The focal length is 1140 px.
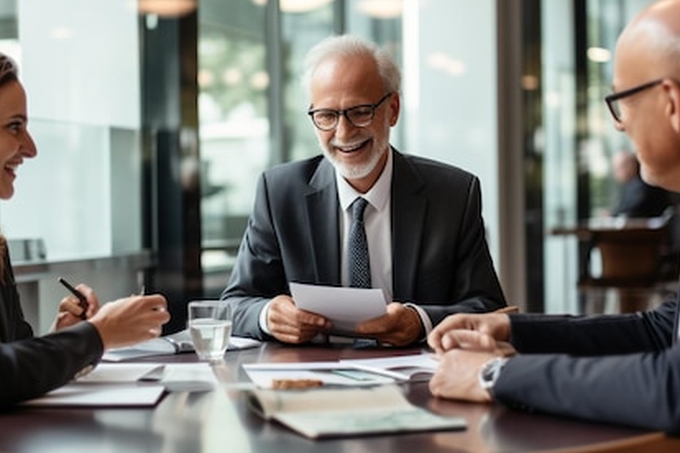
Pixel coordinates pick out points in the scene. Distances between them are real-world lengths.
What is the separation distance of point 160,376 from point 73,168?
7.85 ft

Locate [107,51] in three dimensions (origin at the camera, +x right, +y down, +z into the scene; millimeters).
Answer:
(-912, -687, 4448)

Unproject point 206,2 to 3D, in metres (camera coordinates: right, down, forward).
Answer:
(-0.60, -1.00, 5.06)

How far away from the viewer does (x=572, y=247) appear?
978 centimetres

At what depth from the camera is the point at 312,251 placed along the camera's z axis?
284 centimetres

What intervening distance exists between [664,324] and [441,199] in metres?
0.82

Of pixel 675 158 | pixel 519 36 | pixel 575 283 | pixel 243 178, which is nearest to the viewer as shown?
pixel 675 158

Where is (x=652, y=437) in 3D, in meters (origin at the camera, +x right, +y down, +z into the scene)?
(0.42, 0.28, 1.53)

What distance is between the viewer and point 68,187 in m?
4.23

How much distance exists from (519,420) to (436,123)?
4.90 m

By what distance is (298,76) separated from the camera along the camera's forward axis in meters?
5.90

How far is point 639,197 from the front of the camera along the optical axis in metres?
10.2

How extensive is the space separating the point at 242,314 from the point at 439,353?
27.8 inches

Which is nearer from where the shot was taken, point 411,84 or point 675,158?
point 675,158

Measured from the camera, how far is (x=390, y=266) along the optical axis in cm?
285

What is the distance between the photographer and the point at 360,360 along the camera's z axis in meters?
2.24

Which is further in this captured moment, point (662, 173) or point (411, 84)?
point (411, 84)

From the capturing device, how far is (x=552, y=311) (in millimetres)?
8656

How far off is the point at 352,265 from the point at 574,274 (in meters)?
7.26

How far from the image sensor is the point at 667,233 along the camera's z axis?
31.2 feet

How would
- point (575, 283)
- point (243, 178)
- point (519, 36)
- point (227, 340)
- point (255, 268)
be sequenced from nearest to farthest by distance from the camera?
point (227, 340)
point (255, 268)
point (243, 178)
point (519, 36)
point (575, 283)

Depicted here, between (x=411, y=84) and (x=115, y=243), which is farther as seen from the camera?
(x=411, y=84)

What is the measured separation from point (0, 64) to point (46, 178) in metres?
2.00
